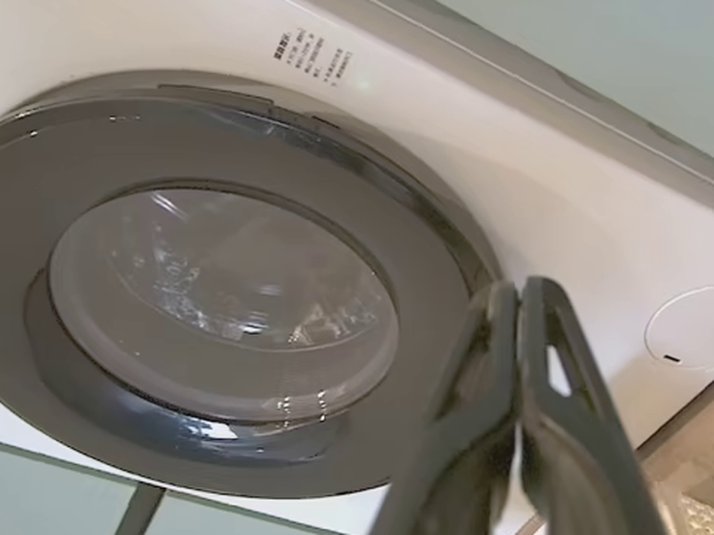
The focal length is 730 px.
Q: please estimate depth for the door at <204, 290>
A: Roughly 72.2 centimetres
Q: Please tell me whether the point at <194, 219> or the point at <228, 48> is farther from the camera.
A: The point at <194, 219>
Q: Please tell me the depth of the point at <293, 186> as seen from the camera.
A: Roughly 56.8 centimetres
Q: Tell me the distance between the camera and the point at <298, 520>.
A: Roughly 96.4 centimetres
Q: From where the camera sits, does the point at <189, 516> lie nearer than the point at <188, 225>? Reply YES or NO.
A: NO
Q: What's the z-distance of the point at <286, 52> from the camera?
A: Roughly 51.6 centimetres
